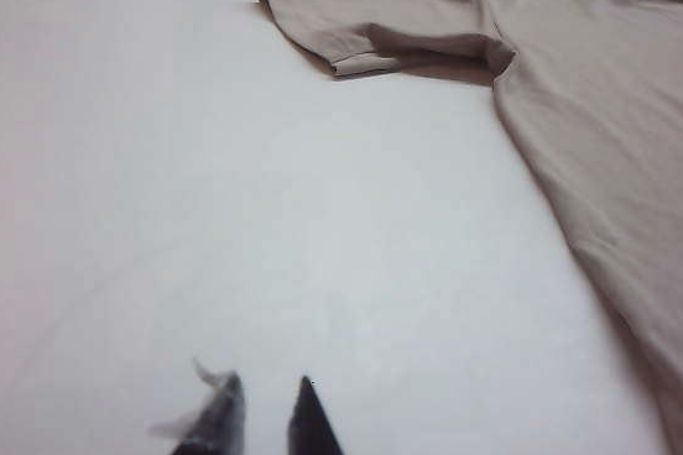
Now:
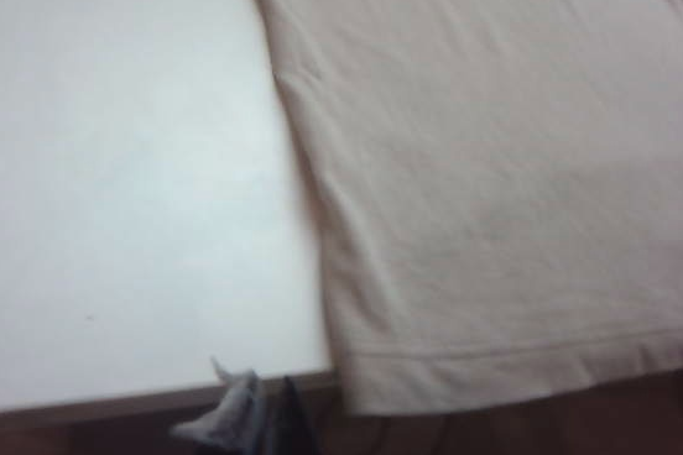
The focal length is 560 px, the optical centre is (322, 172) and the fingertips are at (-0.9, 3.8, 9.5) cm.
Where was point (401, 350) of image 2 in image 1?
out of view
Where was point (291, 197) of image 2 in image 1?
[612, 355]
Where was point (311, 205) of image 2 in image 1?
[634, 363]
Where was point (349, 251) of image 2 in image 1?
out of view
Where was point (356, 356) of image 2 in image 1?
out of view
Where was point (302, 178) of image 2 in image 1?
[619, 336]
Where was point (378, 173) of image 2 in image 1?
out of view
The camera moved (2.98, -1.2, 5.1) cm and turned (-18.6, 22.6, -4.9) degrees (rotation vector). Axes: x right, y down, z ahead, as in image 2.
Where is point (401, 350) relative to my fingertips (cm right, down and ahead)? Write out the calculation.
In image 1: out of view, so can't triangulate
Estimated depth ≈ 21.2 cm
Right of the camera = (x − centre x) × depth ÷ focal length = (401 − 322) × 21.2 ÷ 560 = 3.0 cm
Down from the camera = (y − centre y) × depth ÷ focal length = (350 − 172) × 21.2 ÷ 560 = 6.7 cm
From the fingertips = (right, down, depth) − fingertips = (3.0, 6.7, 21.2) − (-0.9, 3.8, 9.5) = (3.9, 2.9, 11.7) cm
Between the fingers? no
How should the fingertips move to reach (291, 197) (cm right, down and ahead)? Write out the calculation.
In image 1: (612, 355)
Lens distortion: small
Without the rotation = (612, 355) rotated by (18.6, -22.6, 4.9) degrees = (354, 168)
Parallax in x = 354 − 291 = 63 px
Pixels from centre = 354 − 322 = 32 px
Depth = (focal length × move right − pixels from centre × move ahead) ÷ parallax = (560 × 2.98 − 32 × 5.1) ÷ 63 = (1668.8 − 163.2) ÷ 63 = 1505.6 ÷ 63 = 23.9 cm
Right of the camera = (x − centre x) × depth ÷ focal length = (291 − 322) × 23.9 ÷ 560 = -1.3 cm
Down from the camera = (y − centre y) × depth ÷ focal length = (197 − 172) × 23.9 ÷ 560 = 1.1 cm
From the fingertips = (right, down, depth) − fingertips = (-1.3, 1.1, 23.9) − (-0.9, 3.8, 9.5) = (-0.4, -2.7, 14.4) cm
Between the fingers? no
